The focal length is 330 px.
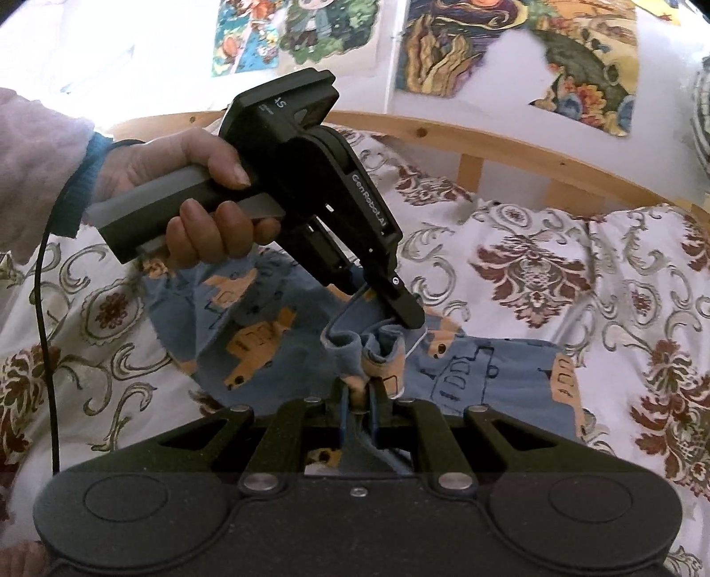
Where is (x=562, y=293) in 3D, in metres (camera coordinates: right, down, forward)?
(0.237, -0.015, 0.336)

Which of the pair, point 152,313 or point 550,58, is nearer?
point 152,313

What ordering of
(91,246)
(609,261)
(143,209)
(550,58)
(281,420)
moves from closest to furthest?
(281,420), (143,209), (91,246), (609,261), (550,58)

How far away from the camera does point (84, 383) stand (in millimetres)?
199

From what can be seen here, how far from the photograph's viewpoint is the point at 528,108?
53.0 cm

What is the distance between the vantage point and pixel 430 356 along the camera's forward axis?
10.12 inches

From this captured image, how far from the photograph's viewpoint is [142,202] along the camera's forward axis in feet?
0.508

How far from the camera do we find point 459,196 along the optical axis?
529 millimetres

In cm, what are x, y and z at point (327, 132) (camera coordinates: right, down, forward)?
(-1.8, -9.6, 16.5)

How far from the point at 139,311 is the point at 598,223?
25.70 inches

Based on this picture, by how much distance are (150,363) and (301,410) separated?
0.213m

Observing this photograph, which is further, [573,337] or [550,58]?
[550,58]

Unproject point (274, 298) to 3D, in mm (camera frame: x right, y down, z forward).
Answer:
(-80, -7, 305)

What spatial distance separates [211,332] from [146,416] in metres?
0.084

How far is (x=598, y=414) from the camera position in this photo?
0.728 ft

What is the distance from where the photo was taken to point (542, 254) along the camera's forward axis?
391mm

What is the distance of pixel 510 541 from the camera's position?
39 mm

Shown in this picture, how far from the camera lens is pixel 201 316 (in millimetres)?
262

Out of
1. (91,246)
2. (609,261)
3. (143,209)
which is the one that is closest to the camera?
(143,209)

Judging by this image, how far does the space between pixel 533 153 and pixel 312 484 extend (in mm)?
661

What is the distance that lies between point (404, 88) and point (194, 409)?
706mm

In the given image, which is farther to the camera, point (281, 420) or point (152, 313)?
point (152, 313)

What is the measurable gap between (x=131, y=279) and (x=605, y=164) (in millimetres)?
830
